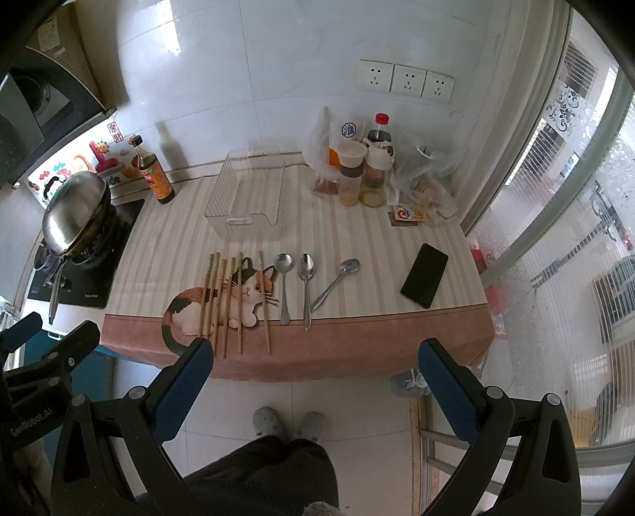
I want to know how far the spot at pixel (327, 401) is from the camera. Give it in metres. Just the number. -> 1.077
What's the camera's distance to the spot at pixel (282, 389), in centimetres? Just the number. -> 110.2
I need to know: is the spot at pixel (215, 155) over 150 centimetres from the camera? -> No.
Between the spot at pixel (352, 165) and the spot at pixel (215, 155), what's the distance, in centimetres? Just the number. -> 43.6
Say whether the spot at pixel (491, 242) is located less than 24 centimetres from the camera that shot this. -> No.
